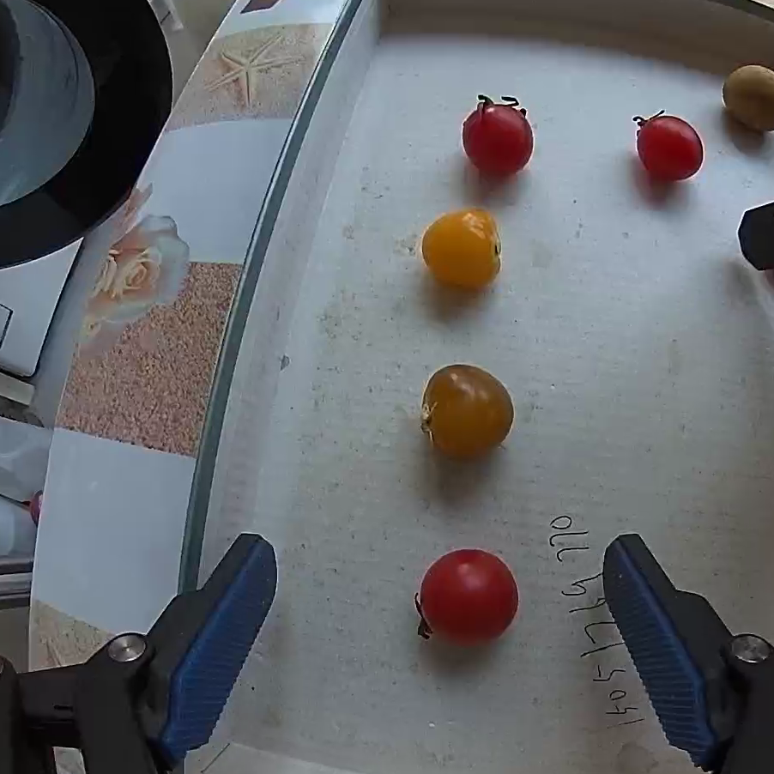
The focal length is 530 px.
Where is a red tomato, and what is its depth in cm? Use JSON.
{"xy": [468, 594], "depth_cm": 11.2}
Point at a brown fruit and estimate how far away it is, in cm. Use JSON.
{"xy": [759, 98], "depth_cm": 14.4}
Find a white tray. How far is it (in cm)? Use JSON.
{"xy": [769, 431], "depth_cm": 13.5}
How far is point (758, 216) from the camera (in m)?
0.134
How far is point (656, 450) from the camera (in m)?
0.135
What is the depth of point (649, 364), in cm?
14.1
